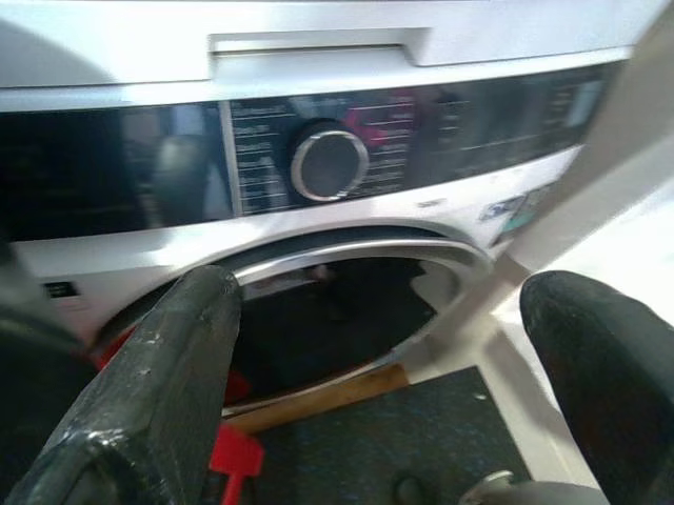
Query: Which is at less depth: the spot at (377, 96) or the spot at (292, 28)?
Result: The spot at (292, 28).
Query: Which is at less depth: the spot at (474, 284) or the spot at (63, 320)?
Result: The spot at (63, 320).
Query: Which is at less depth: the spot at (647, 228) or the spot at (21, 162)?
Result: The spot at (21, 162).
